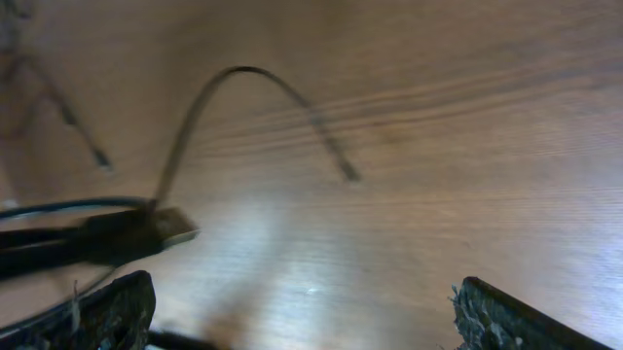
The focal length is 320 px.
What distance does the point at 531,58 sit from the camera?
21.2cm

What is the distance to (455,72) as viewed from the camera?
0.777 feet

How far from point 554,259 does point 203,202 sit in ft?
1.261

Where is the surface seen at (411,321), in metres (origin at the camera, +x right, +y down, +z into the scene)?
(0.104, 0.150, 0.320)

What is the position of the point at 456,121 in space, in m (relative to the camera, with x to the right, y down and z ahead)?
(0.115, -0.042, 0.246)

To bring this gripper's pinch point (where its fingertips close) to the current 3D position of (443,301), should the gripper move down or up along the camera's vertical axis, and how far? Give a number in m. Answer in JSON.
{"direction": "down", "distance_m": 0.086}

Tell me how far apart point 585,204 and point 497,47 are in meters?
0.127

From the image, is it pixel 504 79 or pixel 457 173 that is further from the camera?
pixel 457 173

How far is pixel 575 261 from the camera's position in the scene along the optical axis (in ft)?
0.764

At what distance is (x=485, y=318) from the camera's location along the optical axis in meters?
0.080

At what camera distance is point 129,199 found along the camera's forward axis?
0.530 meters

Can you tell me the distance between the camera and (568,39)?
0.200 metres

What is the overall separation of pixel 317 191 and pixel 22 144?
2.436 feet

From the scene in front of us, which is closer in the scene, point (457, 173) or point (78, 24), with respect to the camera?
point (457, 173)

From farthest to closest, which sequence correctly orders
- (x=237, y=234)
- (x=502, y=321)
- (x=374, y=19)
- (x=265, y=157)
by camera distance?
(x=237, y=234)
(x=265, y=157)
(x=374, y=19)
(x=502, y=321)

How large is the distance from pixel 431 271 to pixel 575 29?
0.213 m

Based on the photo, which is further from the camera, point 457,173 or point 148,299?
point 457,173

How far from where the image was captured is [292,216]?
1.178 feet

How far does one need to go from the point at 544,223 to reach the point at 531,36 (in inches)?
5.32

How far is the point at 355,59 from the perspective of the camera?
0.272 m

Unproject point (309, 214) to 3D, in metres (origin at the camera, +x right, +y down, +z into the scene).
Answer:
(0.000, 0.044, 0.346)

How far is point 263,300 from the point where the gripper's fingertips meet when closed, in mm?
369

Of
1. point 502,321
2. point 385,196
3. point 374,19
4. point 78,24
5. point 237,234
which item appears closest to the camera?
point 502,321

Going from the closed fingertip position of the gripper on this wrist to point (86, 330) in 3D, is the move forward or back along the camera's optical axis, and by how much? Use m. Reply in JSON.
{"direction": "back", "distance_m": 0.029}

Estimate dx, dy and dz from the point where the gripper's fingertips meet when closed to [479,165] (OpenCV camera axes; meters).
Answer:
(0.134, -0.042, 0.152)

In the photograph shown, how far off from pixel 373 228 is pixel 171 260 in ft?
1.202

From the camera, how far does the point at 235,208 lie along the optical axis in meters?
0.404
